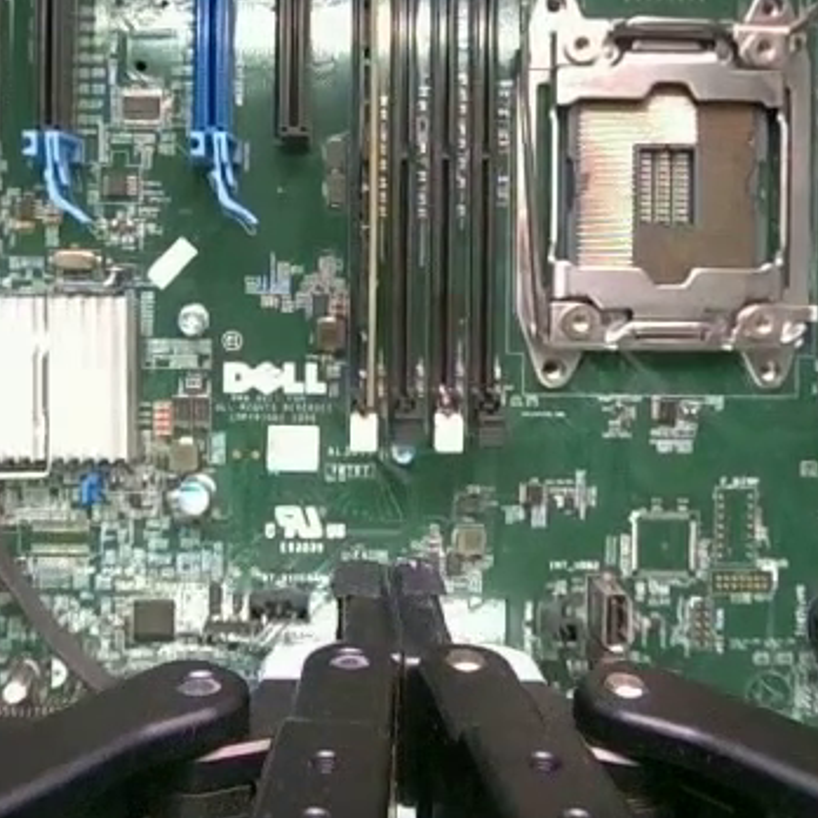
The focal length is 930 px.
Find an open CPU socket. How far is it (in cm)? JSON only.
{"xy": [664, 177], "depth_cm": 23.8}
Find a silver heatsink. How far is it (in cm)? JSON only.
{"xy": [48, 377], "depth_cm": 23.3}
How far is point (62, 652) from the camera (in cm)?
23.2
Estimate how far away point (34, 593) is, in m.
0.235
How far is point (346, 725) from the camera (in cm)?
9.1
